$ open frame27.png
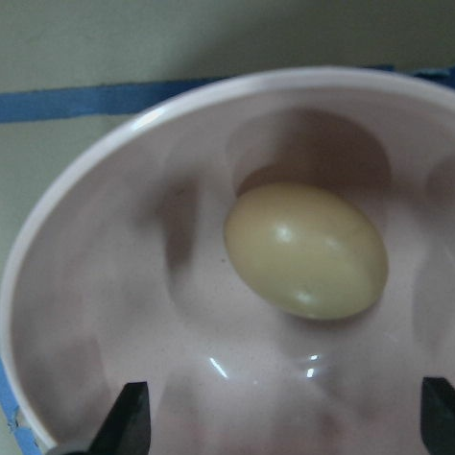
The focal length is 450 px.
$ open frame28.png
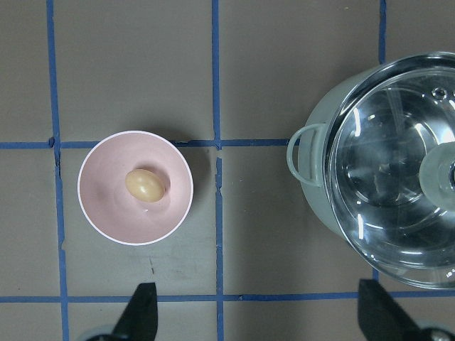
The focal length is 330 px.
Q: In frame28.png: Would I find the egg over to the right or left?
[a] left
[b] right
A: a
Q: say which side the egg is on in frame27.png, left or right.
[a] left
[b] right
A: b
